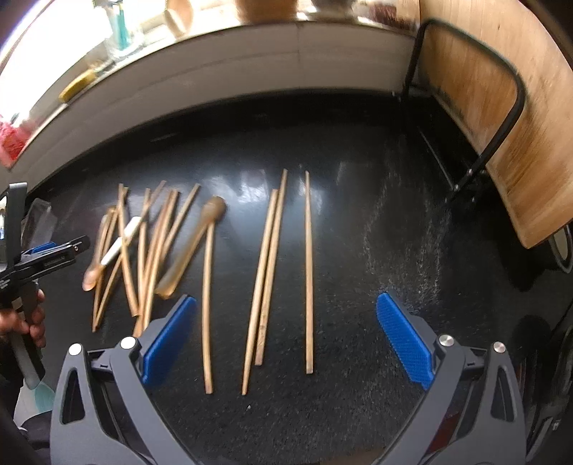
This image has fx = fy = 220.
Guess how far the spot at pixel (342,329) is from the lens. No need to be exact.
around 22 cm

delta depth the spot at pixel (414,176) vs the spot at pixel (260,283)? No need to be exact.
around 6 cm

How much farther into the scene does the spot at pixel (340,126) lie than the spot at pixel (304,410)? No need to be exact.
around 17 cm

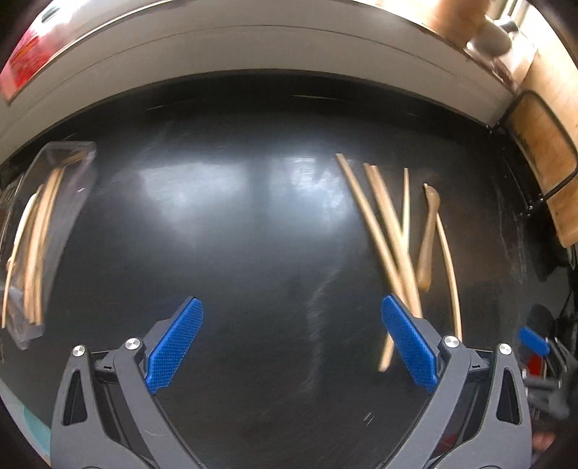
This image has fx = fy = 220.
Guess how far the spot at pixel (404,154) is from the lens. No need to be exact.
around 28 cm

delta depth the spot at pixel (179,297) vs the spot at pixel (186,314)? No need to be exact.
around 8 cm

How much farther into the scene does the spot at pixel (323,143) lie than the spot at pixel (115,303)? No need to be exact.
around 10 cm

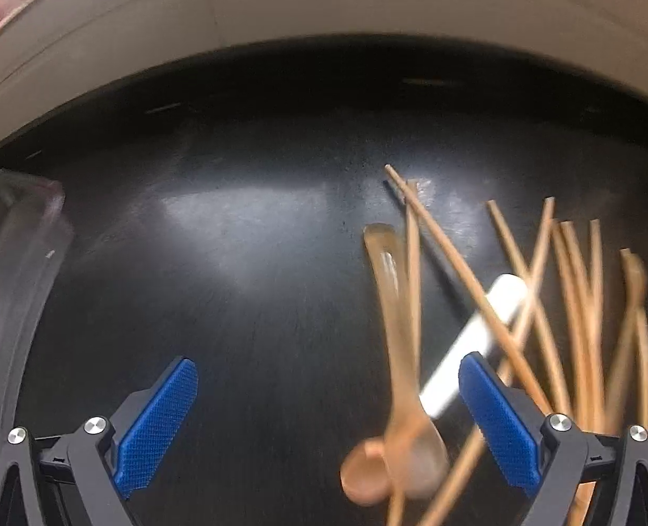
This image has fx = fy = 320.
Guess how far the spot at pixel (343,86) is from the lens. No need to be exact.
around 30 cm

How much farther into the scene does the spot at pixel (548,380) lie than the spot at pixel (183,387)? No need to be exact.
around 6 cm

